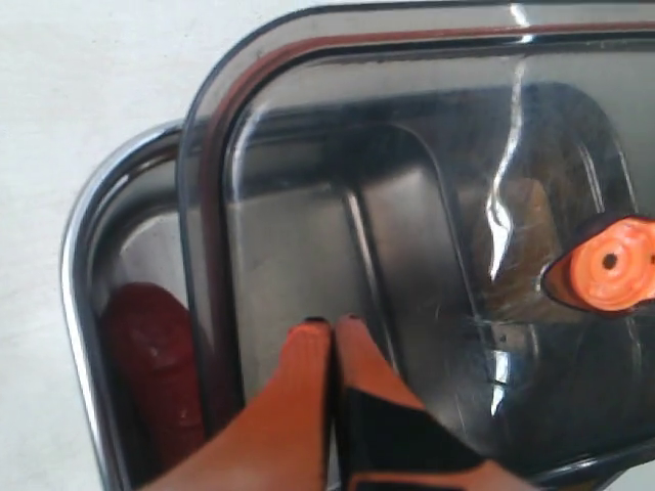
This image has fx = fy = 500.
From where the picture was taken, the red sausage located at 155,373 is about 154 mm away.
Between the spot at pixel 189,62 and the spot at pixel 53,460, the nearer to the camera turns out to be the spot at pixel 53,460.
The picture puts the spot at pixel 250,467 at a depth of 62 mm.
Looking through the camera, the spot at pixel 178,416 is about 153 mm away.
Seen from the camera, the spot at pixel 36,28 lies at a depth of 164 mm.
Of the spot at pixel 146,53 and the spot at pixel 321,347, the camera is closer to the spot at pixel 321,347.
